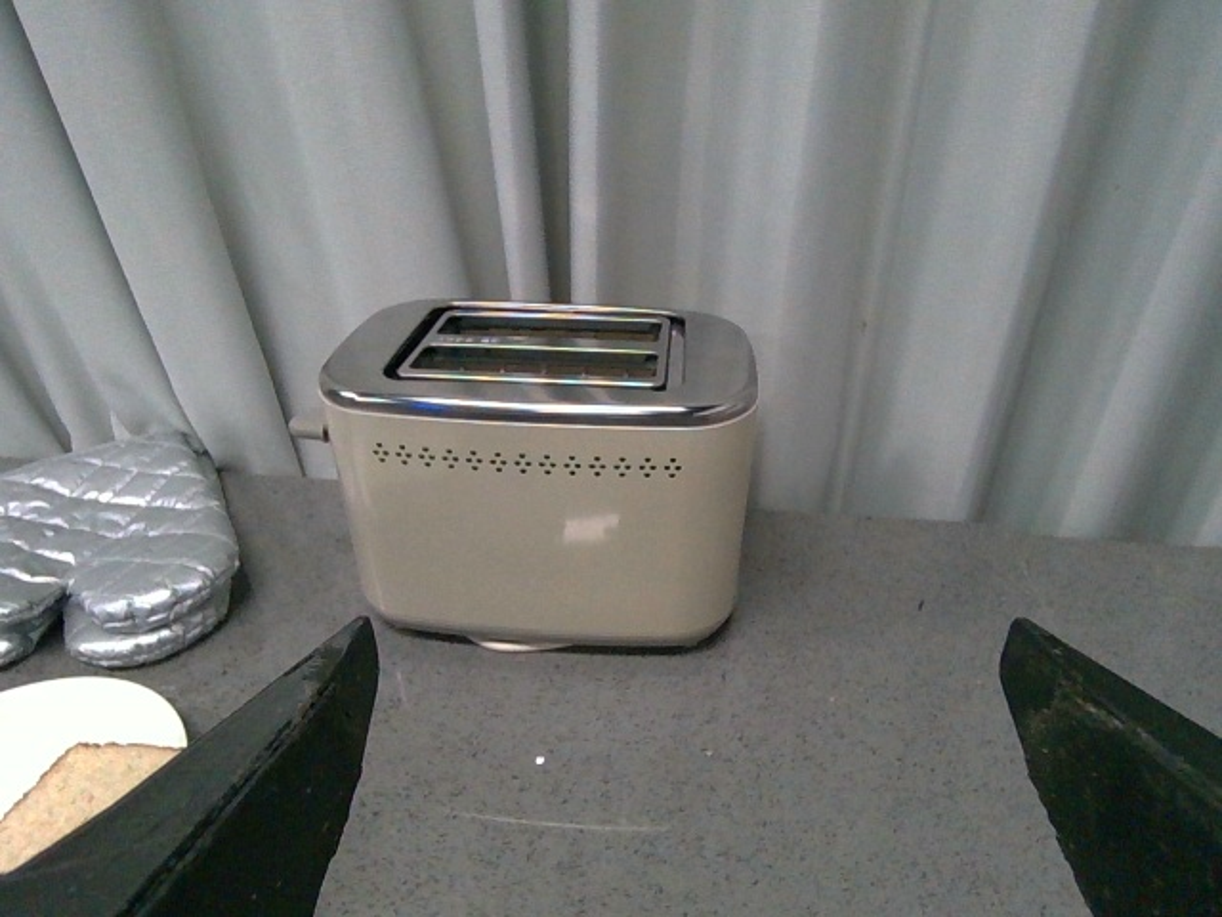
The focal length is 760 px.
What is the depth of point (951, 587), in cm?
54.8
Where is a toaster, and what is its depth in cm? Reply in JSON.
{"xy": [545, 459], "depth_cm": 40.9}
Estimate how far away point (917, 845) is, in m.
0.376
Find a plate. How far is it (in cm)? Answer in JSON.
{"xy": [48, 717], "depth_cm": 44.8}
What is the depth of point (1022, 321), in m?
0.533
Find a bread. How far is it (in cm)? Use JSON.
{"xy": [90, 778], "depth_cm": 39.6}
